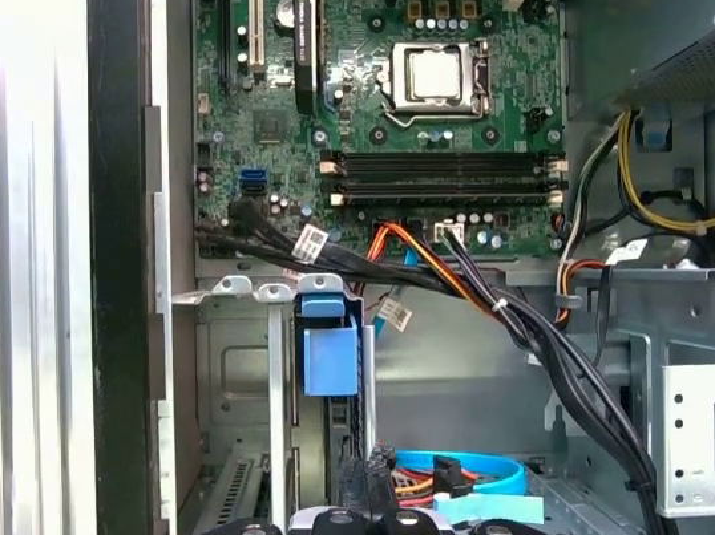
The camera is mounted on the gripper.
What distance is the disk @ (328, 349) from the camera at (cm)? Return JSON.
=> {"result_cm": 20.5}
Along the camera's optical axis, how much farther is pixel (500, 450) than pixel (514, 490) (cm)? Return JSON.
=> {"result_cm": 19.3}
How far from the camera would you say pixel (225, 263) is (cm)? Return JSON.
=> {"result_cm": 34.8}
Tell me if pixel (524, 452) is beyond 20 centimeters from the camera. Return JSON.
=> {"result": true}
Less than 50 centimeters from the camera: is that where pixel (68, 98) is? Return JSON.
=> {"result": true}
How distant is pixel (524, 452) from the disk @ (328, 349) (cm)? Return JSON.
=> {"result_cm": 23.5}
Give the depth of pixel (3, 531) relative to the camera. I need it in cm. Return JSON.
=> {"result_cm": 34.2}
Is pixel (609, 380) nearer than 60 centimeters to the camera or not? Return JSON.
=> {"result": true}
